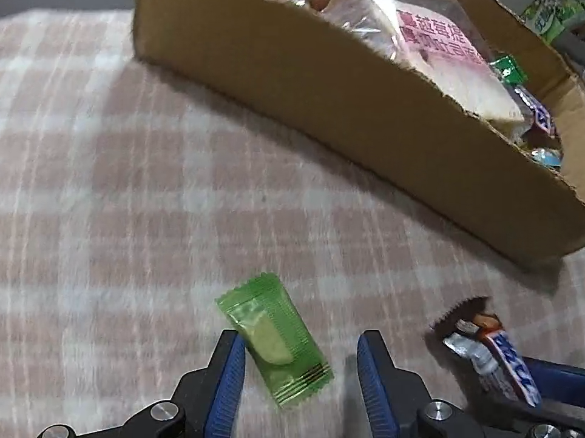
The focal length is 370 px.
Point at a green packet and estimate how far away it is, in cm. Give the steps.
Pixel: (259, 308)
Edges: (243, 284), (310, 395)
Apparent size = √((310 - 243)² + (395 - 284)²) = 130 px
True size ≈ 4.7 cm
Depth = focal length × true size / apparent size = 370 × 4.7 / 130 = 13.4 cm
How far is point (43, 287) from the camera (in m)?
0.107
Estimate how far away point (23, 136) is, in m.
0.120
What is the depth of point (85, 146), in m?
0.129
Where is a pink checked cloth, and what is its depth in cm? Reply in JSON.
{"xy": [43, 209], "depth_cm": 11.5}
